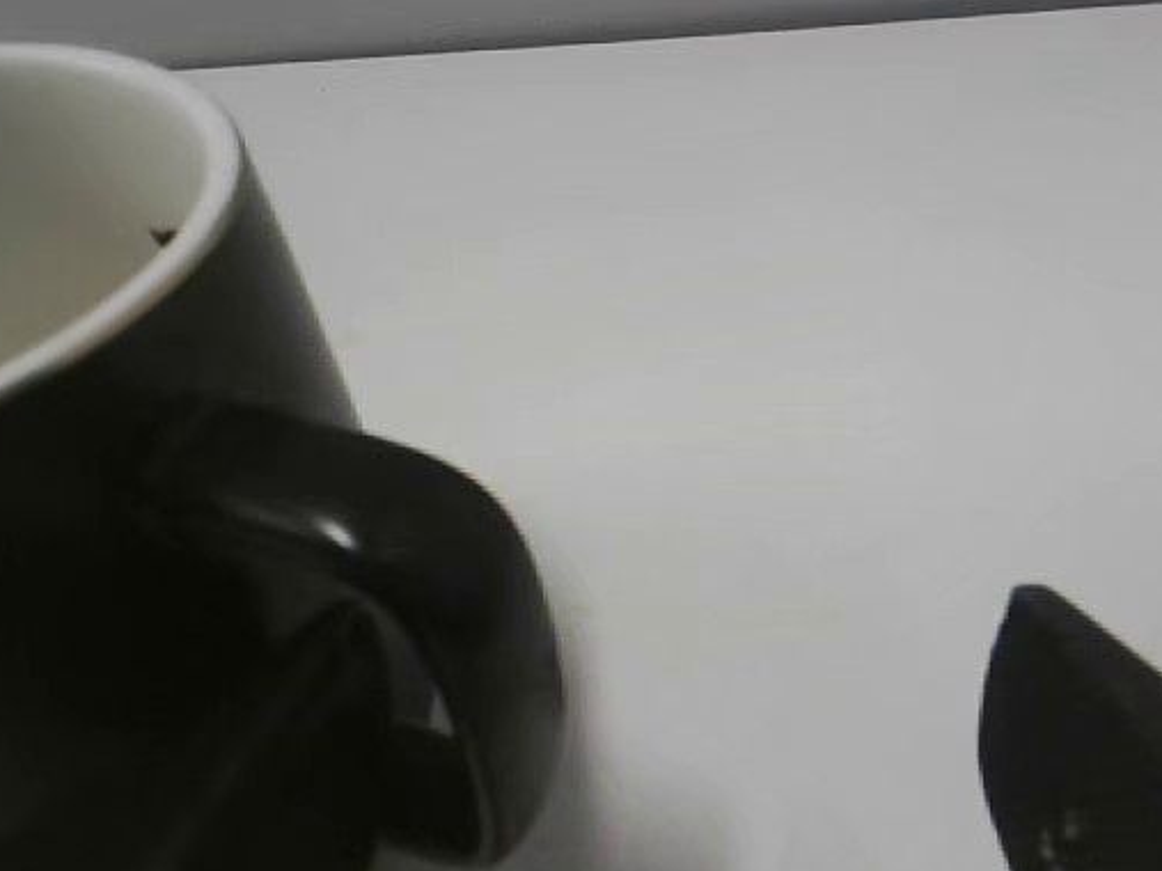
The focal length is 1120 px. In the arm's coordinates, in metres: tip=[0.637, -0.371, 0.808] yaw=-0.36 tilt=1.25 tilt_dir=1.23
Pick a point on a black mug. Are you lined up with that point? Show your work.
Black mug: pixel (186, 523)
Spot straight below the gripper: (701, 855)
Offset right in the picture: about -0.041 m
Offset up in the picture: about -0.007 m (measured in the arm's xy plane; from this camera angle, the point appears above the landing spot)
Picture right, in the arm's axes = (cos(yaw), sin(yaw)) = (cos(-0.36), sin(-0.36)) = (0.936, -0.352)
Picture up, in the arm's axes = (-sin(yaw), cos(yaw)) = (0.352, 0.936)
Move = offset right * picture right + offset up * picture up = -0.041 * (0.936, -0.352) + (-0.007) * (0.352, 0.936) = (-0.041, 0.008) m
New position = tip + move = (0.637, -0.371) + (-0.041, 0.008) = (0.596, -0.363) m
Distance to move = sqrt((-0.041)^2 + 0.008^2) = 0.042 m
Lined up (within 0.02 m)? 0.042 >= 0.02, so no
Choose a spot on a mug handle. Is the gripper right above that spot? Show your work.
Mug handle: pixel (349, 507)
Spot straight below the gripper: (701, 855)
Offset right in the picture: about -0.027 m
Offset up in the picture: about -0.008 m (measured in the arm's xy plane; from this camera angle, the point appears above the landing spot)
Picture right, in the arm's axes = (cos(yaw), sin(yaw)) = (cos(-0.36), sin(-0.36)) = (0.936, -0.352)
Picture up, in the arm's axes = (-sin(yaw), cos(yaw)) = (0.352, 0.936)
Move = offset right * picture right + offset up * picture up = -0.027 * (0.936, -0.352) + (-0.008) * (0.352, 0.936) = (-0.028, 0.002) m
New position = tip + move = (0.637, -0.371) + (-0.028, 0.002) = (0.609, -0.369) m
Distance to move = sqrt((-0.028)^2 + 0.002^2) = 0.028 m
Lined up (within 0.02 m)? 0.028 >= 0.02, so no
